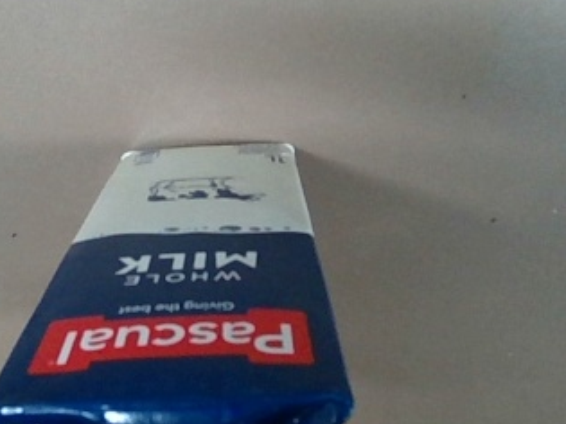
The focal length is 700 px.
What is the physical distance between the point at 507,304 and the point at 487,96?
0.323 ft

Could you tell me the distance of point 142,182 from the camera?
0.247 m

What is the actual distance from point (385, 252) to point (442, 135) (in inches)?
2.26

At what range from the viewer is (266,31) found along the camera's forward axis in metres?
0.287

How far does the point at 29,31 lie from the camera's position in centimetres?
27.9

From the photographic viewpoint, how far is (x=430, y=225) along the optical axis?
320 mm

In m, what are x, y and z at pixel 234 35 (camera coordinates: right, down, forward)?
(-0.020, -0.073, 0.286)

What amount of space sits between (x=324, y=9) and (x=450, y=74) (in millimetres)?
59

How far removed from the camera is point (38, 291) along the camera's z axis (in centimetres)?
31.7

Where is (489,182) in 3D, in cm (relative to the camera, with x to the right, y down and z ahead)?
(8.9, -1.3, 31.5)

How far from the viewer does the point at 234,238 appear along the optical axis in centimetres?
18.9

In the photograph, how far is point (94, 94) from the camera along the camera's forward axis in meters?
0.290

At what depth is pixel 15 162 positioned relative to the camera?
0.296 meters

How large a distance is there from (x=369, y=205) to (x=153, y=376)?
8.01 inches

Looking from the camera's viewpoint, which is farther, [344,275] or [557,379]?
[557,379]

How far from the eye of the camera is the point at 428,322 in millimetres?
336

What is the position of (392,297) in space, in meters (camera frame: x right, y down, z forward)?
(0.050, 0.039, 0.330)

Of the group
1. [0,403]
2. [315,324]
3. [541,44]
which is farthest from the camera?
[541,44]

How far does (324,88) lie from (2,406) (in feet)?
0.690

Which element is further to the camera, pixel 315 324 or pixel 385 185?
pixel 385 185

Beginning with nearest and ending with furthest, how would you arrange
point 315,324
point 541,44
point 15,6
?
1. point 315,324
2. point 15,6
3. point 541,44

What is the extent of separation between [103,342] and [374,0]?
0.201m

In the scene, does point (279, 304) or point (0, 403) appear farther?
point (279, 304)
